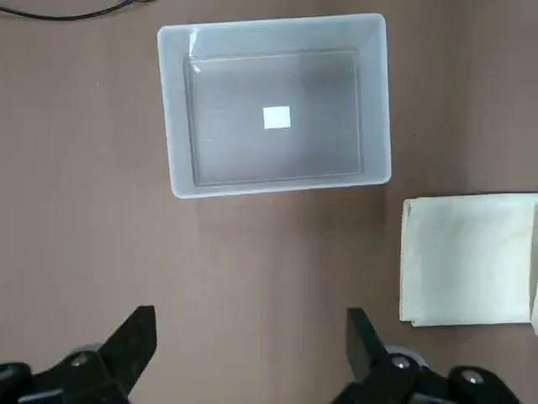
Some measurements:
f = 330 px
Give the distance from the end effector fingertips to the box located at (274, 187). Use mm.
Around 344 millimetres to the box located at (274, 187).
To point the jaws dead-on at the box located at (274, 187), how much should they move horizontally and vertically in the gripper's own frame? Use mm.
Shift 8 millimetres right and 37 millimetres up.
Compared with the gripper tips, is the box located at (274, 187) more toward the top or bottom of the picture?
The box located at (274, 187) is closer to the top edge than the gripper tips.
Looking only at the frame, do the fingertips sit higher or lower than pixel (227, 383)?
The fingertips are higher in the frame.
